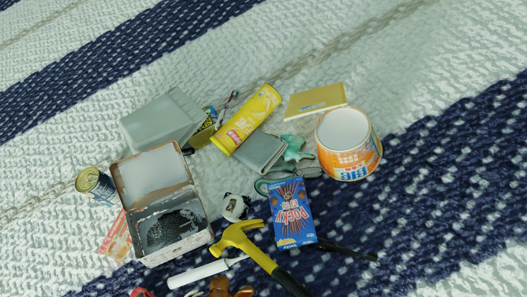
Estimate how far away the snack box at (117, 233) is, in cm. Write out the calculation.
Edges: (125, 211), (100, 254)
True size parallel to the image plane ≈ 12.5 cm
Size in pixels = √((125 − 100)² + (254 − 211)²) = 50 px
Focal length ≈ 380 px
Depth = focal length × true size / size in pixels = 380 × 12.5 / 50 = 95.0 cm
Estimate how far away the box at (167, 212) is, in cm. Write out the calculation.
Edges: (138, 153), (178, 256)
True size parallel to the image plane ≈ 26.6 cm
Size in pixels = √((178 − 138)² + (256 − 153)²) = 110 px
Depth = focal length × true size / size in pixels = 380 × 26.6 / 110 = 91.9 cm
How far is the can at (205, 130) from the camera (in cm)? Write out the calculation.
Edges: (214, 108), (195, 149)
True size parallel to the image plane ≈ 12.5 cm
Size in pixels = √((214 − 195)² + (149 − 108)²) = 45 px
Depth = focal length × true size / size in pixels = 380 × 12.5 / 45 = 105.6 cm
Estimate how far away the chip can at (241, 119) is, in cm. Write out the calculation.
Edges: (218, 148), (276, 90)
True size parallel to the image plane ≈ 21.8 cm
Size in pixels = √((276 − 218)² + (148 − 90)²) = 82 px
Depth = focal length × true size / size in pixels = 380 × 21.8 / 82 = 101.0 cm
